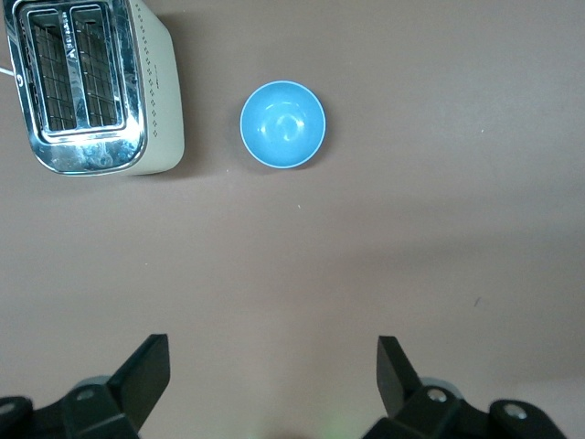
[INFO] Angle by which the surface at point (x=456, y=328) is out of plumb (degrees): 90
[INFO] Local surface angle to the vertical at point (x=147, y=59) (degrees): 3
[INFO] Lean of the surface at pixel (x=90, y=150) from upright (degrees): 88
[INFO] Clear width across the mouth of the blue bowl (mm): 124
